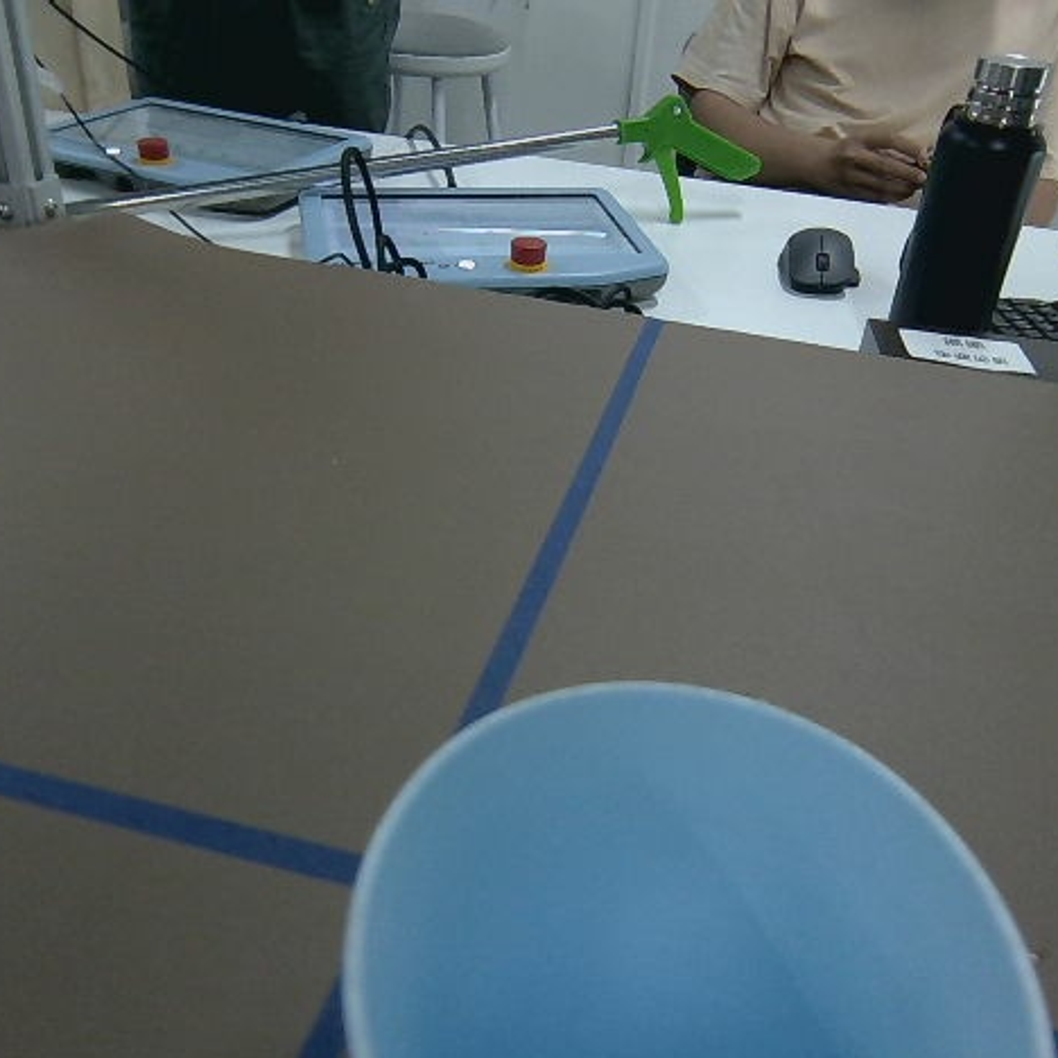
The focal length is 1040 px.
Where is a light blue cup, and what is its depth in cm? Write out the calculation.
Pixel: (518, 894)
Opposite edges: (358, 883), (989, 883)
Apparent size = 989 - 358 = 631 px
Real size ≈ 9.2 cm
Distance = focal length * real size / apparent size = 1040 * 9.2 / 631 = 15.2 cm
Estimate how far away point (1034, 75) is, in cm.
66.4
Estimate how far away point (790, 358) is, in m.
0.550
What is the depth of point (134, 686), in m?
0.301
